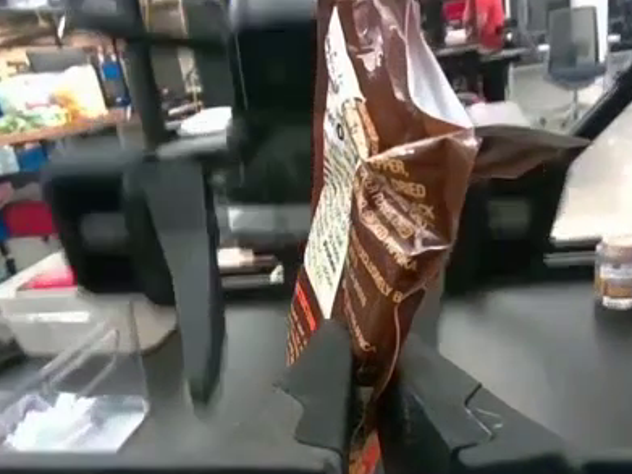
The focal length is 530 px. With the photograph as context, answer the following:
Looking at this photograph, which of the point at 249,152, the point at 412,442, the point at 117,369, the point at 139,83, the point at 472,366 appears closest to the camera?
the point at 412,442

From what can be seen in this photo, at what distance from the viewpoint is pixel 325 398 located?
0.070 metres

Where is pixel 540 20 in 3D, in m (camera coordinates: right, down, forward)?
(2.007, -1.931, 4.703)

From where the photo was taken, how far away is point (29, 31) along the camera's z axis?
502.2 cm

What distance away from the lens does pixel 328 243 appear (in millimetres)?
111

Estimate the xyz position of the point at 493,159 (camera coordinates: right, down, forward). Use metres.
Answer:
(0.060, -0.026, 0.179)

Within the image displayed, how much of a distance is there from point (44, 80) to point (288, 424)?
135.40 inches

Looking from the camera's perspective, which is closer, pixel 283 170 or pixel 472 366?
pixel 283 170

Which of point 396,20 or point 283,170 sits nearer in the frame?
point 396,20

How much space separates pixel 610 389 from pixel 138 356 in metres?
0.373

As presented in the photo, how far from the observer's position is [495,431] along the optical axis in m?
0.062

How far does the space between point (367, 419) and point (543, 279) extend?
0.533m

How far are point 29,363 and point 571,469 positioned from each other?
0.652m

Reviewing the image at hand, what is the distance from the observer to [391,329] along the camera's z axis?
0.279 ft

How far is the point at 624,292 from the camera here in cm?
48.8

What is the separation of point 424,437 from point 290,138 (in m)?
0.151

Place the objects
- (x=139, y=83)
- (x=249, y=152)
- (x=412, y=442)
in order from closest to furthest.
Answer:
(x=412, y=442) → (x=249, y=152) → (x=139, y=83)

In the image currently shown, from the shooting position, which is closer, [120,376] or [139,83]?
[120,376]

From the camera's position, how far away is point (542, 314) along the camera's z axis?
0.501 m

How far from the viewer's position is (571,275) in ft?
1.861

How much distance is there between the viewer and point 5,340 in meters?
0.596

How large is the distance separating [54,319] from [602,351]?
536mm

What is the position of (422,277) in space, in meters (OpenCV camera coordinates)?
(0.017, 0.006, 0.081)
